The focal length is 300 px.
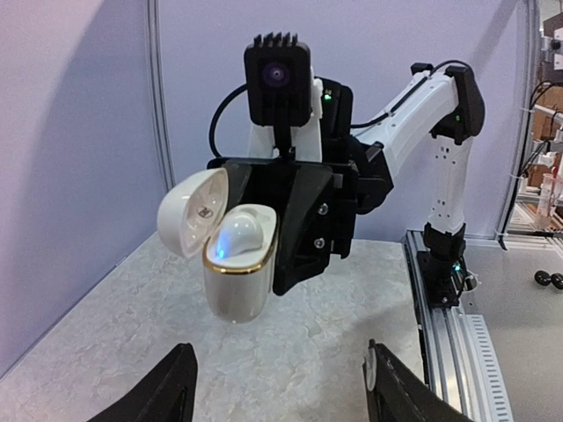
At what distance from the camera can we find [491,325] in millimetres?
449

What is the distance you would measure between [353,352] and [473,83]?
0.459 metres

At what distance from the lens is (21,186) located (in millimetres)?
423

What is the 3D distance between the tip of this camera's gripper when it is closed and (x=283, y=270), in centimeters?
3.7

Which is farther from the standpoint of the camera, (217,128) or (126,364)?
(217,128)

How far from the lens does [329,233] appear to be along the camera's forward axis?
17.8 cm

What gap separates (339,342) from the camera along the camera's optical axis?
470 mm

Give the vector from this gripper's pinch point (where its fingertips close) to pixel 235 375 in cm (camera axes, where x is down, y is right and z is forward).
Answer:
(21.2, -6.9, 32.1)

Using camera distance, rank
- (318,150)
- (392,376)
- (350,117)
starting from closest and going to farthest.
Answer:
(392,376)
(318,150)
(350,117)

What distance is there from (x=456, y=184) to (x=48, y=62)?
2.678 feet

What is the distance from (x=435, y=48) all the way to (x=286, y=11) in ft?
1.245

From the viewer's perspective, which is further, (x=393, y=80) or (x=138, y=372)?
(x=393, y=80)

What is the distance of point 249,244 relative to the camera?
94 millimetres

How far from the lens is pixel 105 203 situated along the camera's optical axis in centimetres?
66.5

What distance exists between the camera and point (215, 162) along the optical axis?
199mm

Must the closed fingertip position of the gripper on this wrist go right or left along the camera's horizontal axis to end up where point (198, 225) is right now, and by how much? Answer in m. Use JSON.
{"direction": "left", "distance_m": 0.027}

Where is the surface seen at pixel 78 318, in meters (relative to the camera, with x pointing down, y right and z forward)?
(0.236, -0.421, 0.502)

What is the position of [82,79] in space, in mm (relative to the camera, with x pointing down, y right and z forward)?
(-288, -446, 536)

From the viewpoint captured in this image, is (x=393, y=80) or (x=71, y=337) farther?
(x=393, y=80)

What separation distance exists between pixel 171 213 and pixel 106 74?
73.1cm

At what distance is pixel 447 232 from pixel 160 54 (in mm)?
878

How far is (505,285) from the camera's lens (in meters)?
0.545

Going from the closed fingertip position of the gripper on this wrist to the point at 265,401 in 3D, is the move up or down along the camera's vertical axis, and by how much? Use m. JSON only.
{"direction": "down", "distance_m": 0.230}

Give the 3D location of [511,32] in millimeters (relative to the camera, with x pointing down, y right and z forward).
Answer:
(-437, 585, 506)

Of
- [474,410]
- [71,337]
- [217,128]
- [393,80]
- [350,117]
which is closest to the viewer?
[350,117]

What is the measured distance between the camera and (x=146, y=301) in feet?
1.872

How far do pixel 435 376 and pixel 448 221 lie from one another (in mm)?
276
